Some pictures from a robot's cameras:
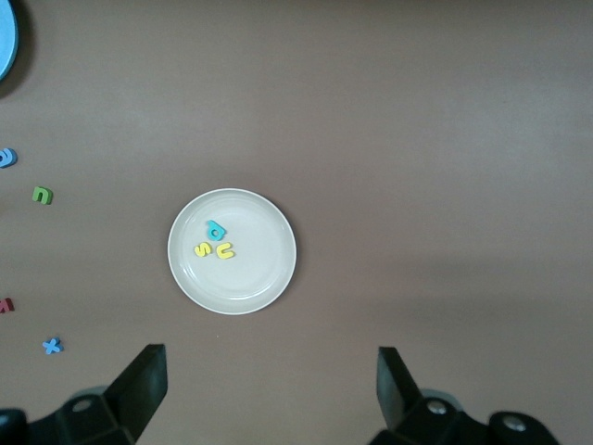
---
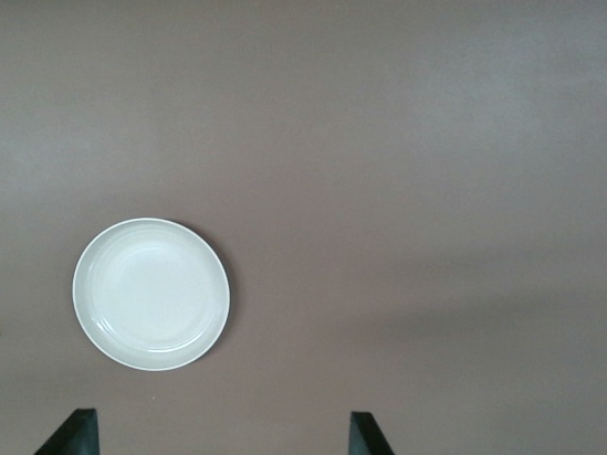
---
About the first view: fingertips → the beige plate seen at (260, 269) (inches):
16
